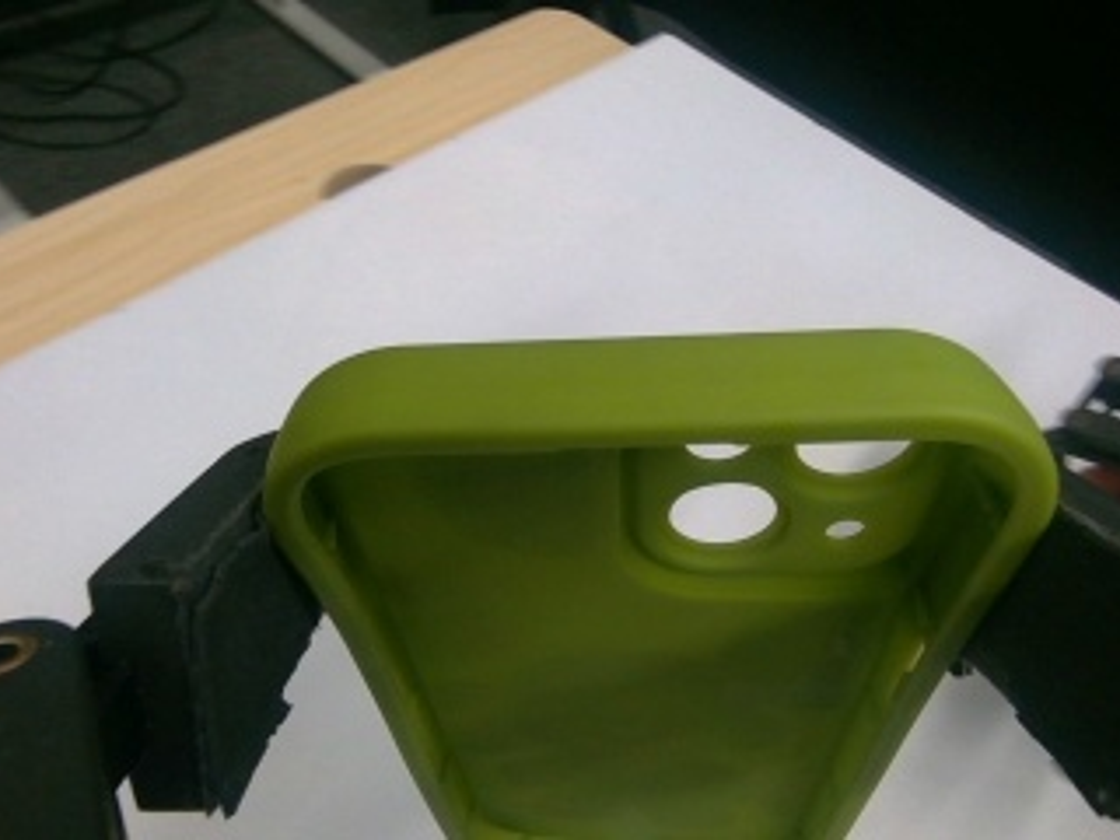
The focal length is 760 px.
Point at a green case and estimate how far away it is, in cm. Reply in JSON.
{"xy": [645, 680], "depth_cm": 10.2}
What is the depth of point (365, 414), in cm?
6.9
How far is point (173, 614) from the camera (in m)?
0.064
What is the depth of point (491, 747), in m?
0.124
